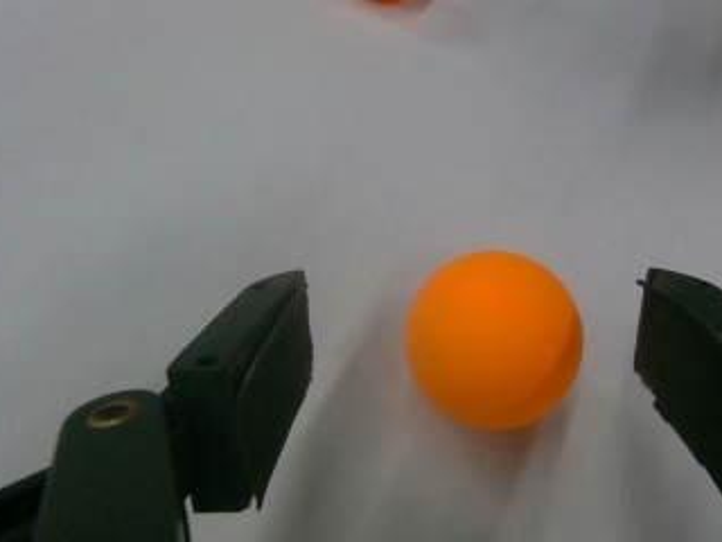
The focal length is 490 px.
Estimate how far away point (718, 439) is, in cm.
7.4
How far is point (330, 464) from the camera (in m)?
0.113
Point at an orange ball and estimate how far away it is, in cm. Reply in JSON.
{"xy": [495, 324], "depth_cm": 9.8}
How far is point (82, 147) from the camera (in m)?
0.165
